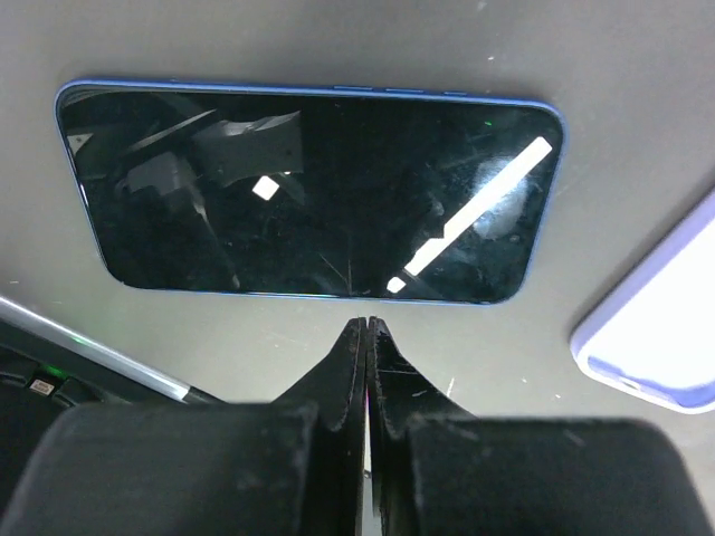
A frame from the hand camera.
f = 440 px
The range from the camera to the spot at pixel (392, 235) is 14.8 cm.
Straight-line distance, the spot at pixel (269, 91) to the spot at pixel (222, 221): 4.6 cm.
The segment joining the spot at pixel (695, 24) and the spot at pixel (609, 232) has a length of 6.5 cm.
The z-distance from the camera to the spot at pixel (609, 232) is 15.5 cm.
